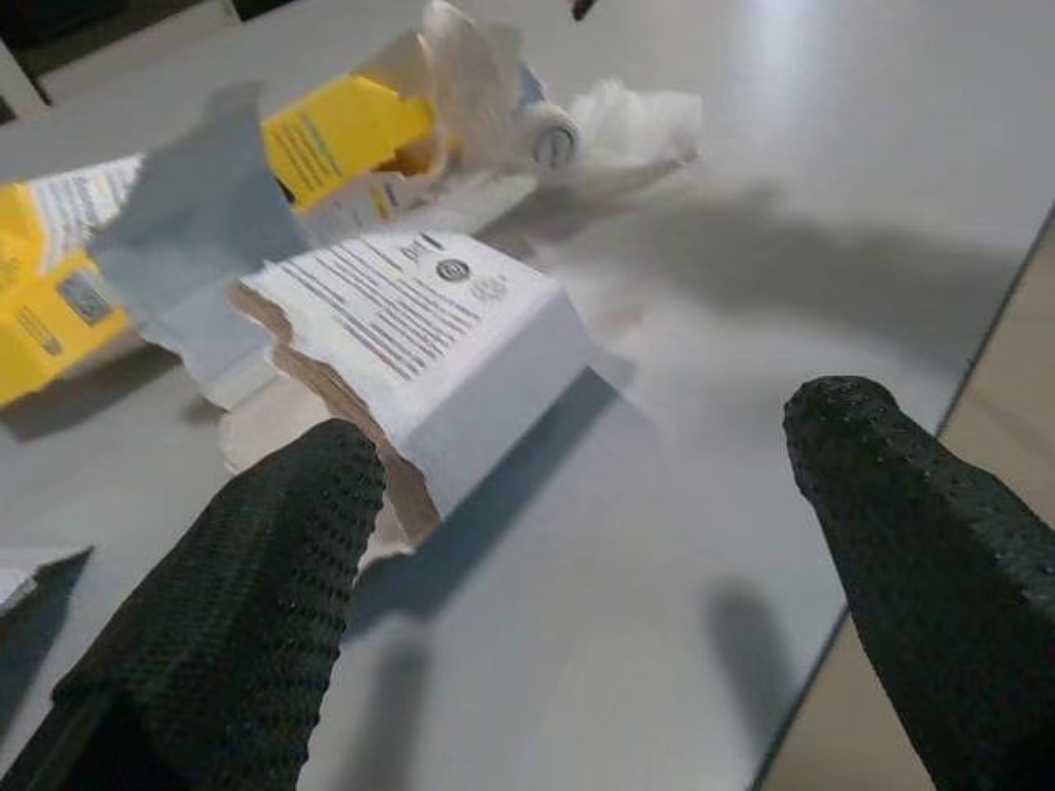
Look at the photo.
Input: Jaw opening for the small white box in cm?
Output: 7.5 cm
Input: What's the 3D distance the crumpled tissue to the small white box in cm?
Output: 18.9 cm
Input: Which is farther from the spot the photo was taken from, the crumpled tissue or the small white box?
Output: the crumpled tissue
